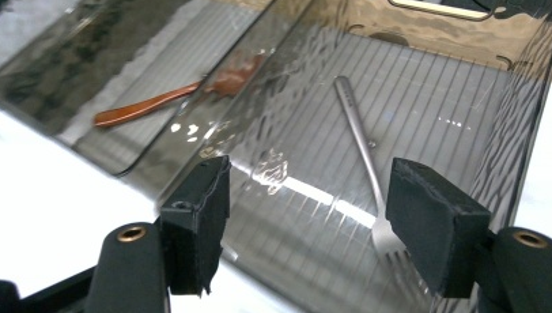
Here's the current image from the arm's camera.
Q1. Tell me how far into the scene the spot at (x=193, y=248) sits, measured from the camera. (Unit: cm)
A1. Around 7.0 cm.

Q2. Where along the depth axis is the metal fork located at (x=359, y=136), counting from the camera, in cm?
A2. I'd estimate 23.8 cm.

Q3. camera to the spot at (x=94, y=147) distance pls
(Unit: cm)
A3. That's 28.5 cm.

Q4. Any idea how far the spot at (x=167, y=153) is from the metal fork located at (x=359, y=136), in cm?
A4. My estimate is 14.6 cm.

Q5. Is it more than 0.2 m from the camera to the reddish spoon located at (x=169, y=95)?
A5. yes

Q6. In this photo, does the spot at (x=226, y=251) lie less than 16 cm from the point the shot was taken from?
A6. no

